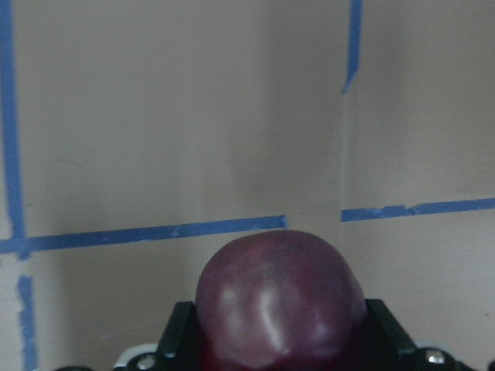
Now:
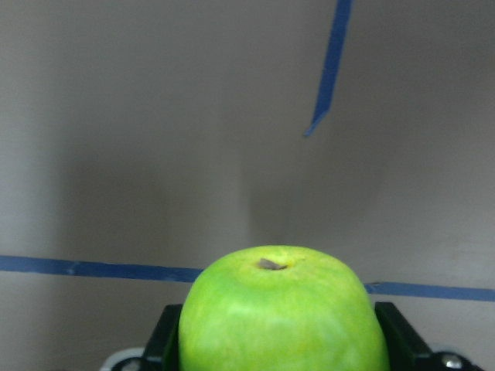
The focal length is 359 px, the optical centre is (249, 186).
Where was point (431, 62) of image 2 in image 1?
[427, 21]
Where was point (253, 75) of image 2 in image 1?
[296, 50]
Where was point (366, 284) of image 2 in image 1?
[410, 208]
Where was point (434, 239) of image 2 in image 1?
[454, 162]
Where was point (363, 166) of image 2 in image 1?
[391, 110]
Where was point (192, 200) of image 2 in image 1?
[264, 158]
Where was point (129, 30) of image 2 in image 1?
[198, 29]
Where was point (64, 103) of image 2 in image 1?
[155, 94]
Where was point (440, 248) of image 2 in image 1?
[460, 169]
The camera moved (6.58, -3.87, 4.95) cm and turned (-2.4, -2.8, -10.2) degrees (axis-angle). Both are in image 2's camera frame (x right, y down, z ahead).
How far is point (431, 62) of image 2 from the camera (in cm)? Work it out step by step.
Match in image 1: (427, 21)
Lens distortion: small
Corrected for the turn = (427, 21) rotated by (2.4, 2.8, 10.2) degrees = (482, 35)
Disparity in x = 482 - 431 = 51 px
Pixels from centre = 482 - 249 = 233 px
Depth = (focal length * move right - pixels from centre * move ahead) / disparity = (359 * 6.58 - 233 * 4.95) / 51 = (2362.22 - 1153.35) / 51 = 1208.87 / 51 = 23.7 cm
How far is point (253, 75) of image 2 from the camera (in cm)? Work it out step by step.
Match in image 1: (296, 50)
Lens distortion: small
Corrected for the turn = (296, 50) rotated by (2.4, 2.8, 10.2) degrees = (340, 44)
Disparity in x = 340 - 253 = 87 px
Pixels from centre = 340 - 249 = 91 px
Depth = (focal length * move right - pixels from centre * move ahead) / disparity = (359 * 6.58 - 91 * 4.95) / 87 = (2362.22 - 450.45) / 87 = 1911.77 / 87 = 22.0 cm
